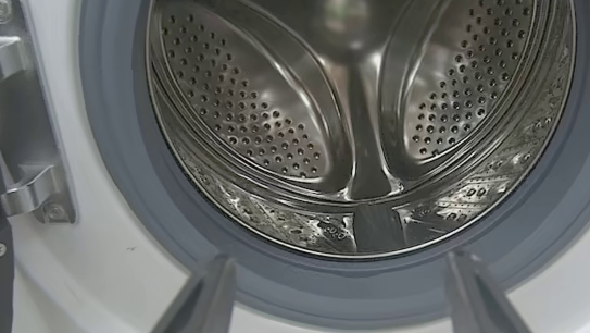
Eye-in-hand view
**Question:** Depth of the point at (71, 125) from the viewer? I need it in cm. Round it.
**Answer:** Approximately 35 centimeters.

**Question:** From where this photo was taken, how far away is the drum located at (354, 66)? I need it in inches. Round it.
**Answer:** The camera is 28 inches from the drum located at (354, 66).

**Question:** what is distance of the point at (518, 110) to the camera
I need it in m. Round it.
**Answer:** The depth is 0.70 meters.

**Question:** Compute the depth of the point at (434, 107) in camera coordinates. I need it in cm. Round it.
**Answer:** I'd say 73 centimeters.

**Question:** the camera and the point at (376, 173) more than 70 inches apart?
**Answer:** nope

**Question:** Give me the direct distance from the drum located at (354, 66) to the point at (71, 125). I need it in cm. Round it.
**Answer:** Around 43 centimeters, point to point.

